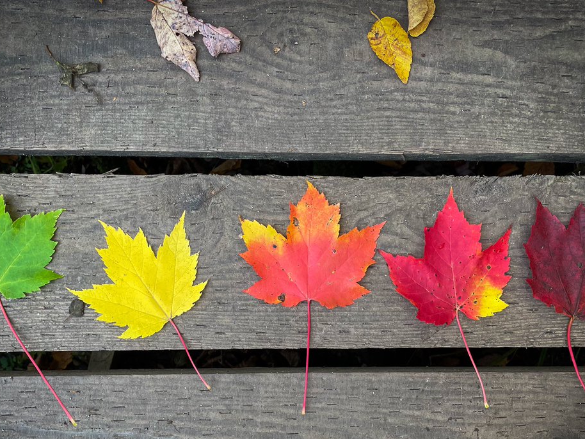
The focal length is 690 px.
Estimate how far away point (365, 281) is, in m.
0.521
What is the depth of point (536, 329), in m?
0.523
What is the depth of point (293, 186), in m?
0.521
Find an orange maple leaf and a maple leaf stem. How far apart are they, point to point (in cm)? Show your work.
Orange maple leaf: at (309, 258), depth ~ 50.3 cm
Maple leaf stem: at (30, 358), depth ~ 50.3 cm
Gap across the image ~ 21.6 cm
Depth gap = 50.3 - 50.3 = 0.0 cm
Straight-line distance = sqrt(gap across the image**2 + depth gap**2) = sqrt(21.6**2 + 0.0**2) = 21.6 cm
